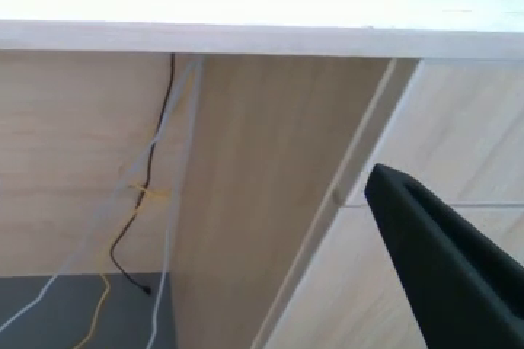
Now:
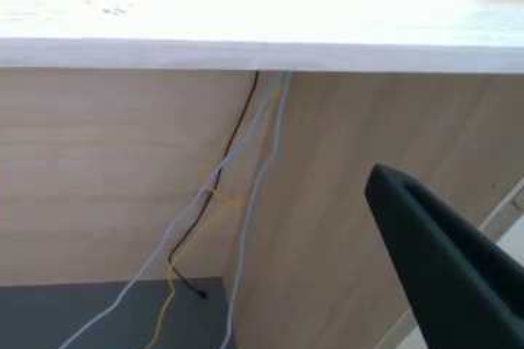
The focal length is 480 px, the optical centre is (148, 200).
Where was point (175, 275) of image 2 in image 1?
[116, 270]
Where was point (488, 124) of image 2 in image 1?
[319, 112]
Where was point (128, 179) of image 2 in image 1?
[57, 171]
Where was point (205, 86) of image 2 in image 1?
[122, 77]
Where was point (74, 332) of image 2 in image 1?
[12, 324]
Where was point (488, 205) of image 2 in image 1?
[318, 197]
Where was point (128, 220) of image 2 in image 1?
[63, 213]
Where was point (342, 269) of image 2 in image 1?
[235, 264]
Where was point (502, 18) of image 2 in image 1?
out of view
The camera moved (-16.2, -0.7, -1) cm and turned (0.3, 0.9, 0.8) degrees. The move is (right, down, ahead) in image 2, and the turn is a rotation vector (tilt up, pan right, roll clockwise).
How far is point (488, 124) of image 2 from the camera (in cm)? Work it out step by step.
In image 1: (319, 112)
Lens distortion: small
With the camera's turn undone = (319, 112) rotated by (-0.3, -0.9, -0.8) degrees = (309, 113)
Shift in x = 309 - 488 = -179 px
Pixels from centre = 309 - 148 = 161 px
Depth = (focal length × move right - pixels from centre × move ahead) / shift = (480 × (-16.2) - 161 × (-1)) / (-179) = (-7776 - (-161)) / (-179) = -7615 / (-179) = 42.5 cm
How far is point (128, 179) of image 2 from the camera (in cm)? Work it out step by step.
In image 1: (57, 171)
Lens distortion: small
With the camera's turn undone = (57, 171) rotated by (-0.3, -0.9, -0.8) degrees = (49, 175)
Shift in x = 49 - 128 = -79 px
Pixels from centre = 49 - 148 = -99 px
Depth = (focal length × move right - pixels from centre × move ahead) / shift = (480 × (-16.2) - (-99) × (-1)) / (-79) = (-7776 - 99) / (-79) = -7875 / (-79) = 99.7 cm
